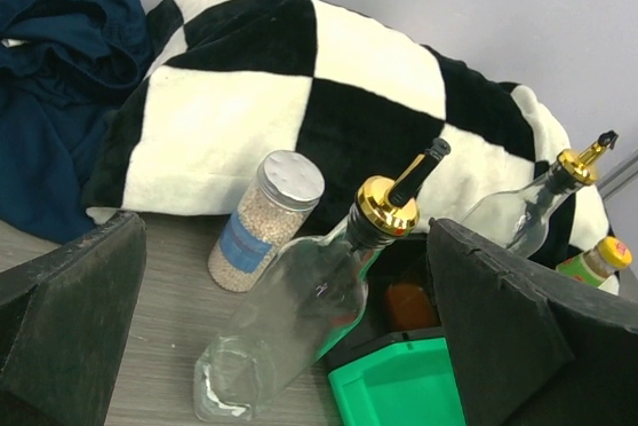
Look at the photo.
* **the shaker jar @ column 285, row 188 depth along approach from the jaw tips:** 16.2cm
